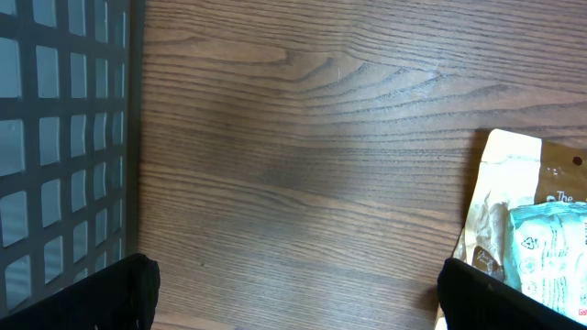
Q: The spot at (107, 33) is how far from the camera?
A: It's 205 millimeters away.
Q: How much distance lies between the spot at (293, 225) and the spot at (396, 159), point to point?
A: Looks like 115 millimeters.
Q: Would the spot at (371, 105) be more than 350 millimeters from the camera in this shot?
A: nope
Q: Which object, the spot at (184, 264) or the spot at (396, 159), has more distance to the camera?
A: Farther: the spot at (184, 264)
